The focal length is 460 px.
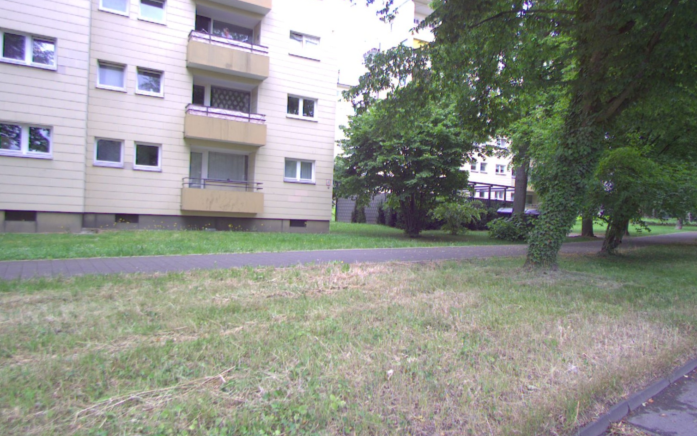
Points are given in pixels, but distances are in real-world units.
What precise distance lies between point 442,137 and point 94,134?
1245 centimetres

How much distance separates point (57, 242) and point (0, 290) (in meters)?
6.66

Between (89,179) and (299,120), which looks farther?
(299,120)

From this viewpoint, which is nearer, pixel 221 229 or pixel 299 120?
pixel 221 229

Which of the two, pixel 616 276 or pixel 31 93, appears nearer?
pixel 616 276

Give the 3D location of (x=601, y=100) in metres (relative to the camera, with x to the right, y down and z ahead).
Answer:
(4.38, -1.96, 7.97)

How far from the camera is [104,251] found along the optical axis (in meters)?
9.75

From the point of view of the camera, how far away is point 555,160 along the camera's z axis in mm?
8827

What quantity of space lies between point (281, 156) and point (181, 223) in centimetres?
485

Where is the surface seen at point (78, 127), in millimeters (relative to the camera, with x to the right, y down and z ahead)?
(-8546, -2761, 14431)

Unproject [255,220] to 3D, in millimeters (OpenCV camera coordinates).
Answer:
(-3837, 103, 18899)

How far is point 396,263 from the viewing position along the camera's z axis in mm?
10080

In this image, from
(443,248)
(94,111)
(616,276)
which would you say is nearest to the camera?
(616,276)

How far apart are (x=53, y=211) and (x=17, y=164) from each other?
1.65 m

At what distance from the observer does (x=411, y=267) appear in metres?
9.70

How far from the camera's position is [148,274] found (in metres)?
7.08

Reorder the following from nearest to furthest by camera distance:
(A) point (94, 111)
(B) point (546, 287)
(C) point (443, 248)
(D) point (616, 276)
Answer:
(B) point (546, 287) < (D) point (616, 276) < (C) point (443, 248) < (A) point (94, 111)

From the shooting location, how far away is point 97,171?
16.0 m

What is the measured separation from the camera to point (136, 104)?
16602 millimetres

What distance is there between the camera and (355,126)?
18.5 metres

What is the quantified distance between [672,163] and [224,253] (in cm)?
1148

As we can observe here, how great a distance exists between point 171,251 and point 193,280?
4123 mm

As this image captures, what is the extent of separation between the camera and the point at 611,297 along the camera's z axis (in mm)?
6757
